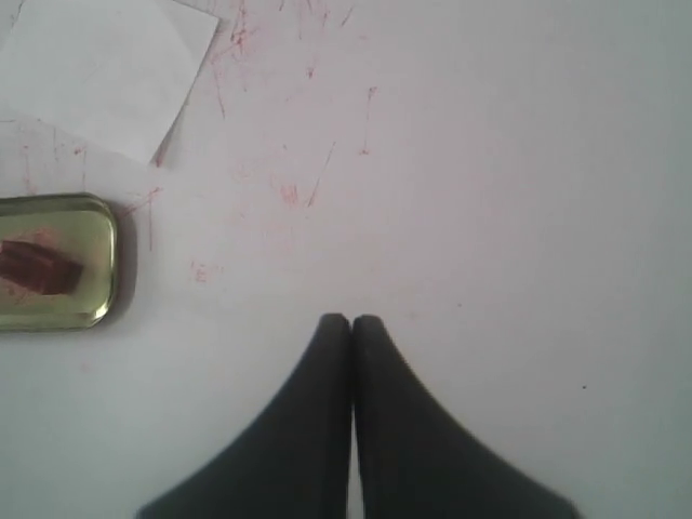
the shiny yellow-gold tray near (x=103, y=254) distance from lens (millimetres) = 334
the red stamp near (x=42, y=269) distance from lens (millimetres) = 334
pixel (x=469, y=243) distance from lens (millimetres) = 288
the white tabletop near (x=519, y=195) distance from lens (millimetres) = 287
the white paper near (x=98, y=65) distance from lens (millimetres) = 362
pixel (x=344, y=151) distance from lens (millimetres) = 310
